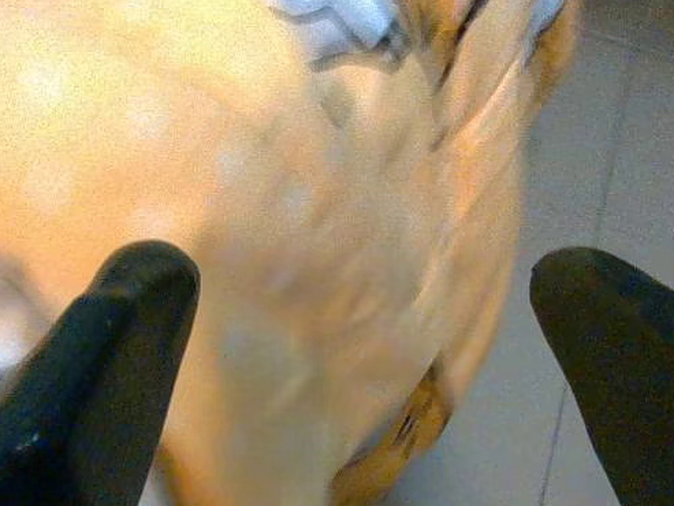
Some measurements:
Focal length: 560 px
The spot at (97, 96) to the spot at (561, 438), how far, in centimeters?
~72.4 centimeters
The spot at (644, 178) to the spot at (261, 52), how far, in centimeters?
~90.5 centimeters
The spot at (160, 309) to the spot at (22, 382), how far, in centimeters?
~2.4 centimeters
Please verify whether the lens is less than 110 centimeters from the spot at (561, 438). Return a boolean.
True
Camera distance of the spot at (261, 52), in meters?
~0.194 meters
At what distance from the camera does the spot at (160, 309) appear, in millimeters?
~85 millimeters
